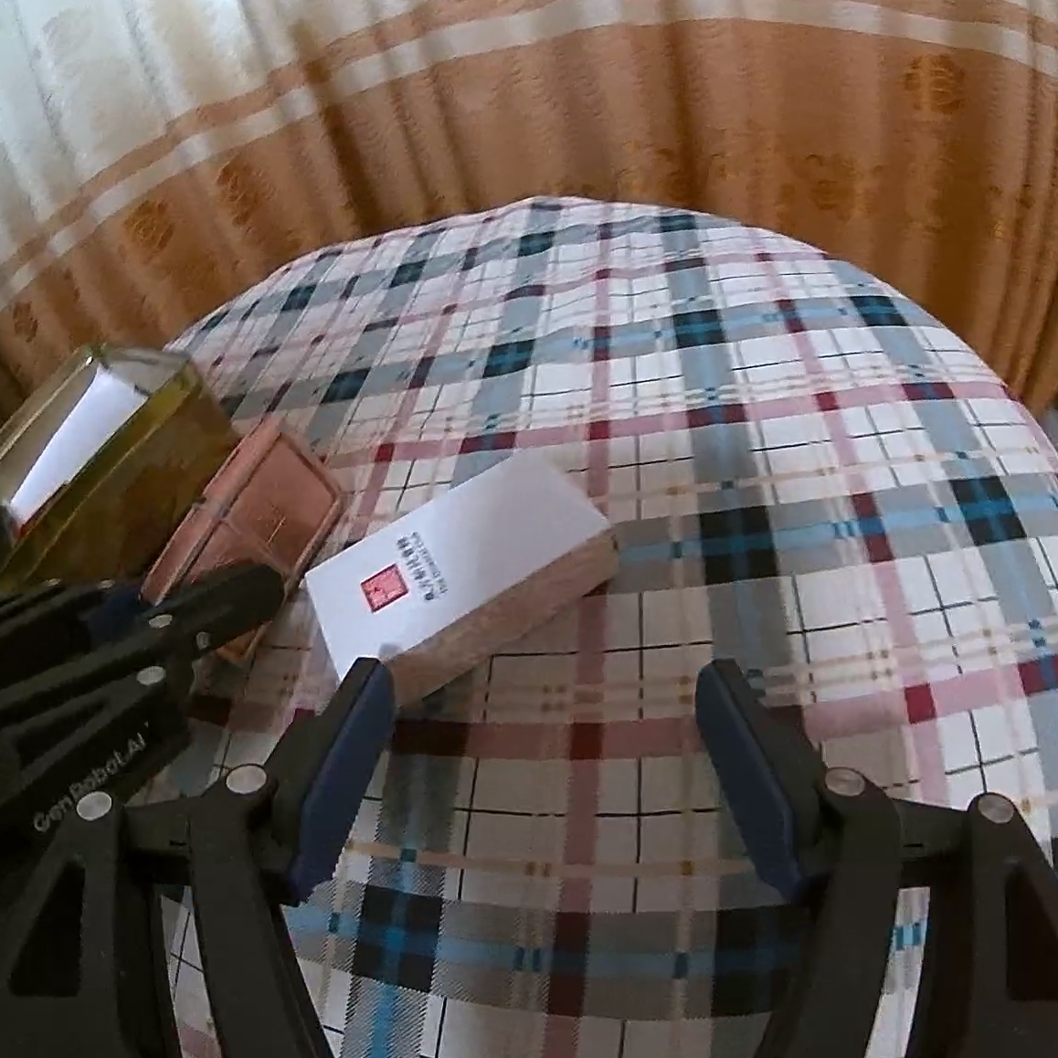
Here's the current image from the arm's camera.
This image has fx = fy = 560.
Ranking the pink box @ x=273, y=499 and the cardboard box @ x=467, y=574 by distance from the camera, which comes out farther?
the pink box
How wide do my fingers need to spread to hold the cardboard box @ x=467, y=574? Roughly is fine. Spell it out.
four centimetres
